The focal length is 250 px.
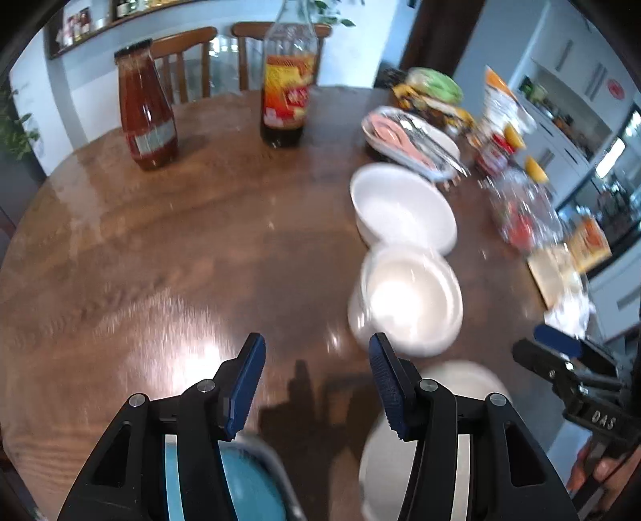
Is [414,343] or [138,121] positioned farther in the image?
[138,121]

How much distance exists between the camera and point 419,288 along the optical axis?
200 millimetres

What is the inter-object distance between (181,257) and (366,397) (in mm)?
212

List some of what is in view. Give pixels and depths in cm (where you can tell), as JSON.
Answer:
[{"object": "shallow white plate", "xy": [385, 461]}, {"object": "round brown wooden table", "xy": [160, 249], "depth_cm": 21.5}, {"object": "blue bowl", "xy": [248, 485]}, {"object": "red sauce bottle", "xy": [146, 116], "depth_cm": 19.8}, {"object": "dark sauce bottle", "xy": [287, 92], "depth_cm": 23.2}]

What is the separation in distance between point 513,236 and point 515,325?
132mm

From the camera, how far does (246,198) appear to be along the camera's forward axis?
0.26 m

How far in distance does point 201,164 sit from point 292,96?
0.15 meters

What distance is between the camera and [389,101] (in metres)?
0.48

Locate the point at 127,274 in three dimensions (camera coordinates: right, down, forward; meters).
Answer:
(-0.193, 0.000, 0.196)

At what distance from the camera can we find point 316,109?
1.283ft

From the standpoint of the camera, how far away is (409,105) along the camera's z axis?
45.5 cm

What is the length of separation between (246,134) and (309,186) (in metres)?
0.15

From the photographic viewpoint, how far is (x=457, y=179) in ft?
1.10

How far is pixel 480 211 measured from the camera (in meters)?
0.33

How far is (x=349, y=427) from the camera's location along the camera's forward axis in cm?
17.0

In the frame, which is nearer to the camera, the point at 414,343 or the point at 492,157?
the point at 414,343

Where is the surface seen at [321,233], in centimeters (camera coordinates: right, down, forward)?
(0.3, -4.2, 25.2)

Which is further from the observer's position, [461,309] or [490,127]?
[490,127]
